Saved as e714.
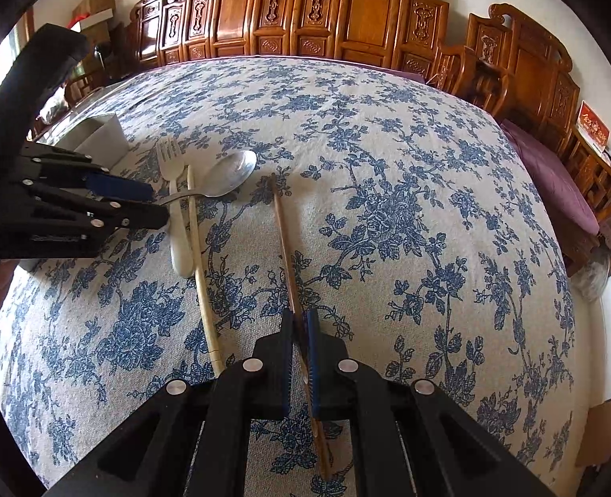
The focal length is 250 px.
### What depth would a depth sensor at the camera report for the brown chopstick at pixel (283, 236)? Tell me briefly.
Close to 15.7 cm.

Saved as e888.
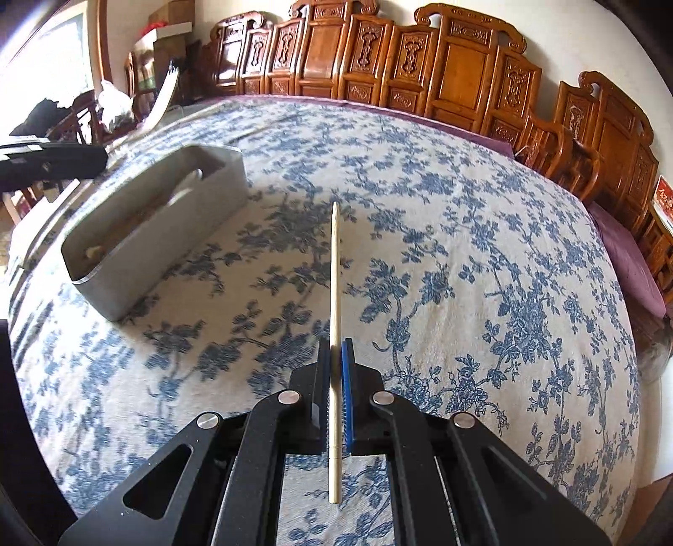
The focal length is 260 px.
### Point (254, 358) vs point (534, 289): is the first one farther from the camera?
no

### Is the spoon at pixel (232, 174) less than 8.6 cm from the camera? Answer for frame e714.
no

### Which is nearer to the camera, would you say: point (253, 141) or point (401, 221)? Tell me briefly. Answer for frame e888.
Should be point (401, 221).

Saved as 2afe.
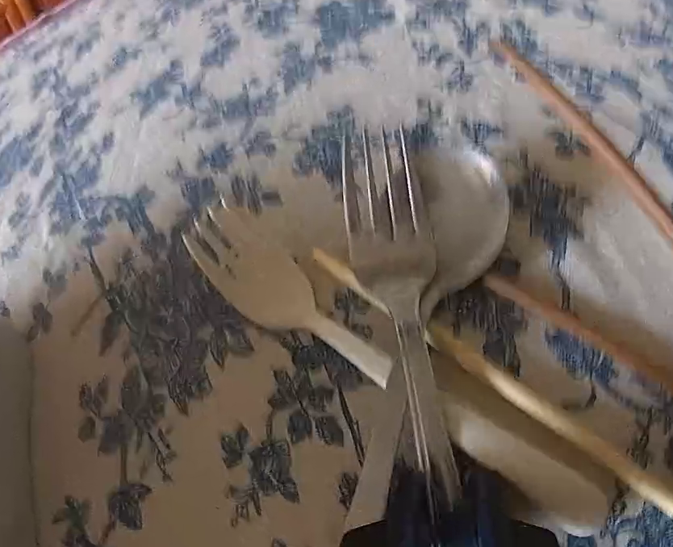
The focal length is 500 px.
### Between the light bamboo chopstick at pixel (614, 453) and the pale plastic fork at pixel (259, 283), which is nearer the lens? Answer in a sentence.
The light bamboo chopstick is closest.

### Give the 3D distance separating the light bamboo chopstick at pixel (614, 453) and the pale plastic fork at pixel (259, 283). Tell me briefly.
Close to 12.3 cm.

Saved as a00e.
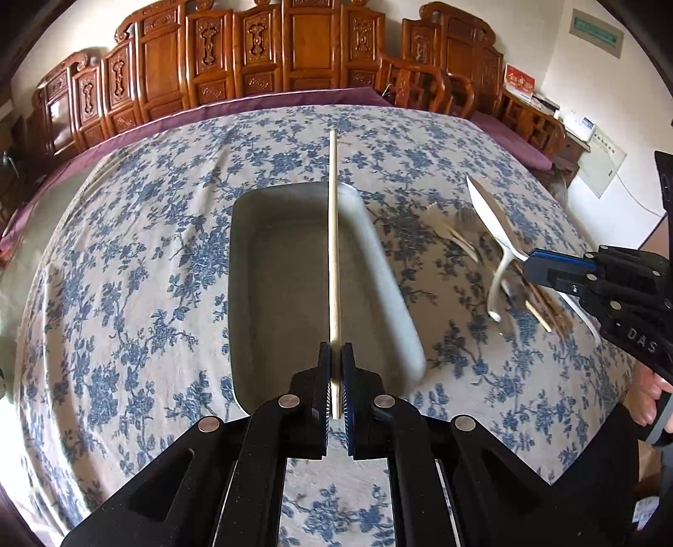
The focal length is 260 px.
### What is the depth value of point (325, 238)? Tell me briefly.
27.3 cm, roughly.

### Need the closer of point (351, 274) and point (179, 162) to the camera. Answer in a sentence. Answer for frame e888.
It looks like point (351, 274) is nearer.

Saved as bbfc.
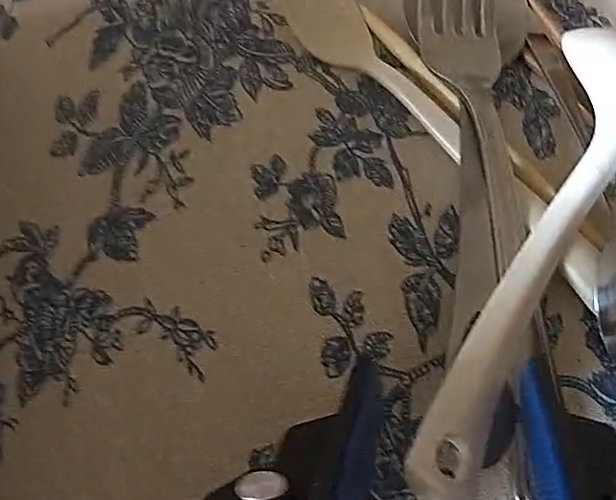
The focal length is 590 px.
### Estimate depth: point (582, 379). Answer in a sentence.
That's 13.8 cm.

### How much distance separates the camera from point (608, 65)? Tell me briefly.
Looks like 14.7 cm.

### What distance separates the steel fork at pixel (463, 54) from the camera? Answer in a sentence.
Its depth is about 17.0 cm.

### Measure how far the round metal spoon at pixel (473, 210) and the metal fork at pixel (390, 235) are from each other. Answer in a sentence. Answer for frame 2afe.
They're about 2.9 cm apart.

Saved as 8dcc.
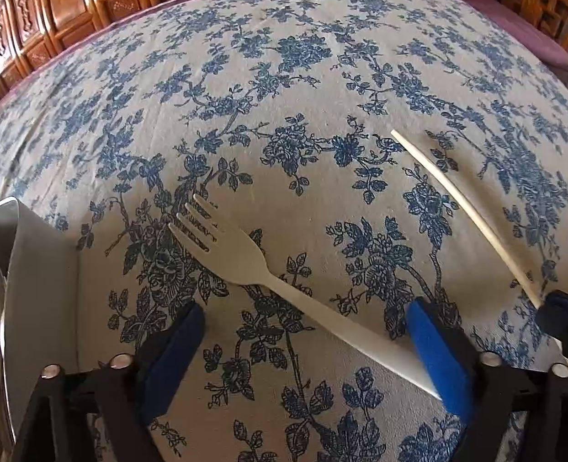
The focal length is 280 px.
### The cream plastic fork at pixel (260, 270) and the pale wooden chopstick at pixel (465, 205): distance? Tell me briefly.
Around 11.6 cm, point to point.

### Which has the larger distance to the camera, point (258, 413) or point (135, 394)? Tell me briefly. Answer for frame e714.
Probably point (135, 394).

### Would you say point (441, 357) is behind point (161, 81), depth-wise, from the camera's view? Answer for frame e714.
no

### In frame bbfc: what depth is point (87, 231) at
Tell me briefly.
Estimated at 14.6 cm.

